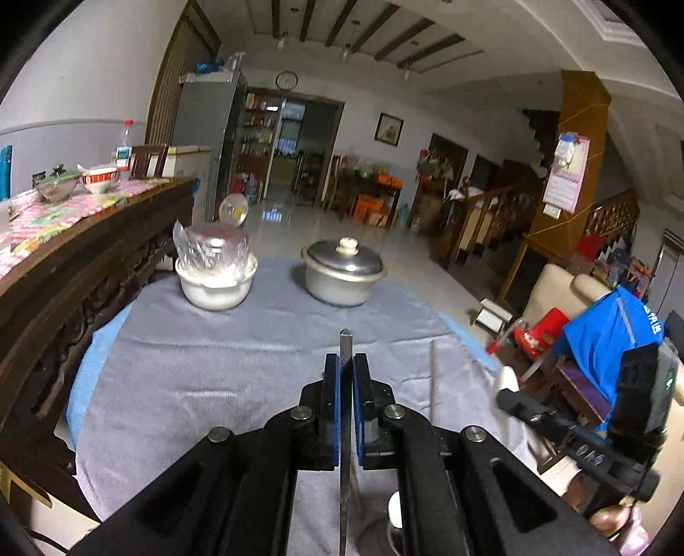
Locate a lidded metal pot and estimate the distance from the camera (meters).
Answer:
(344, 274), 0.576 meters

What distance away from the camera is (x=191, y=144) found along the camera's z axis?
211.9 centimetres

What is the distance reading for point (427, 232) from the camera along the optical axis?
15.434 feet

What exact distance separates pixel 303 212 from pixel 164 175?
2880 millimetres

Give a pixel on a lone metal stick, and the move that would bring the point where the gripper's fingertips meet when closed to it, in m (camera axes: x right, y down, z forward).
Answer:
(432,388), offset (0.173, 0.146, 0.324)

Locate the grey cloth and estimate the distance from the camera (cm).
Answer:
(214,364), 38.5 cm

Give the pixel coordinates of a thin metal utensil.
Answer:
[345, 342]

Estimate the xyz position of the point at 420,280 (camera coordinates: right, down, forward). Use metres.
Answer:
(0.821, -0.138, 2.636)

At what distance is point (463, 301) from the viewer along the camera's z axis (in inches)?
95.45

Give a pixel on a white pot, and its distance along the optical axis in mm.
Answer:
(216, 282), 450 mm

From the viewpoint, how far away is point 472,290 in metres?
2.62

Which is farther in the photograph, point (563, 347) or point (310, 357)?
point (563, 347)

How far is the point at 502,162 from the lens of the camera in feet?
15.31

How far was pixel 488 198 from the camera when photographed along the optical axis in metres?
2.88

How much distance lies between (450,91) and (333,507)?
17.744 ft

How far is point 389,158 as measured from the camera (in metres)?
4.36

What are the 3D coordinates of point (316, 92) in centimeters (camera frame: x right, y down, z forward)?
(-41.9, -343.6, 350.1)

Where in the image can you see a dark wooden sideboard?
[107,257]

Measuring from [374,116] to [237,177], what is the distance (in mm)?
2628

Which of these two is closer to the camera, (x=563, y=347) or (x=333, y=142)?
(x=563, y=347)

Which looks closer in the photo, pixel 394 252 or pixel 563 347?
pixel 563 347

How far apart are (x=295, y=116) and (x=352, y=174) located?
1616mm

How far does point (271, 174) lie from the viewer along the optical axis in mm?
4467
